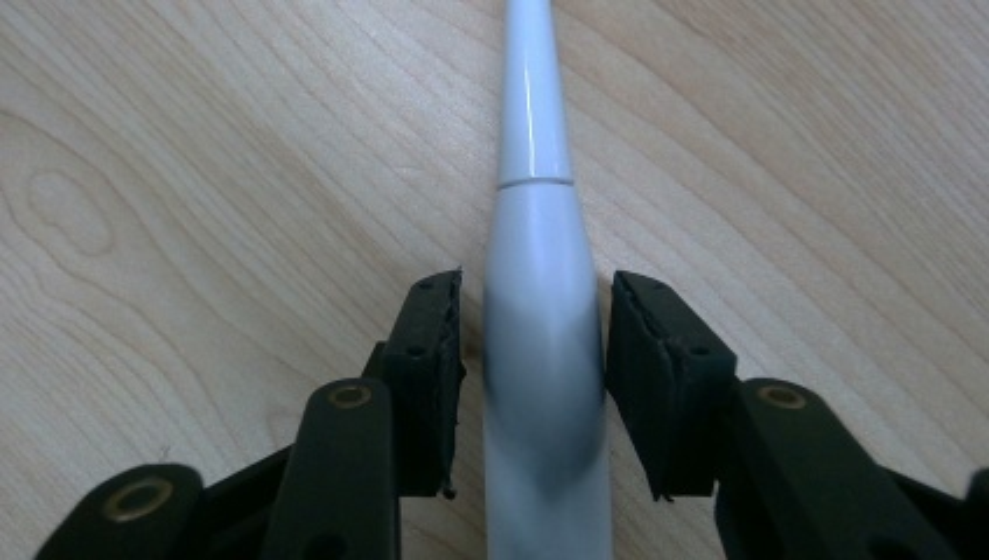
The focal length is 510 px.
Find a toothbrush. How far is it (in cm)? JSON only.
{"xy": [546, 488], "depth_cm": 8.3}
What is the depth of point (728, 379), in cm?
6.8
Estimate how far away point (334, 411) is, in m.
0.064
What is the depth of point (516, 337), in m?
0.084
